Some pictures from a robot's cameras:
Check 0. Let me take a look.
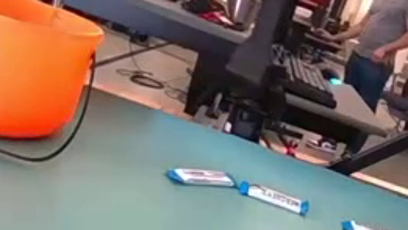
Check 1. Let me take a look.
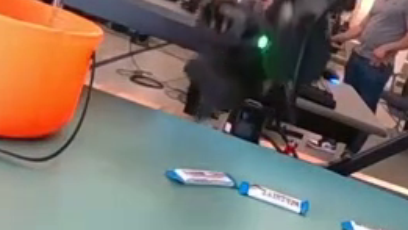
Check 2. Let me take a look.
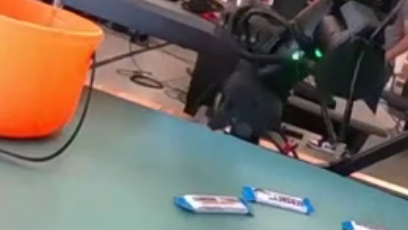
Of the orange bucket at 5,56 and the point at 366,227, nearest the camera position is the orange bucket at 5,56.
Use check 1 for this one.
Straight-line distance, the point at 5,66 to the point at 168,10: 25.7 inches.
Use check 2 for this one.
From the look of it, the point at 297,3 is 28.0 inches from the camera.
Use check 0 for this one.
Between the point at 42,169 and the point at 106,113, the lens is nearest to the point at 42,169.
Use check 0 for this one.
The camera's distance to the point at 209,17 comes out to 51.5 inches.
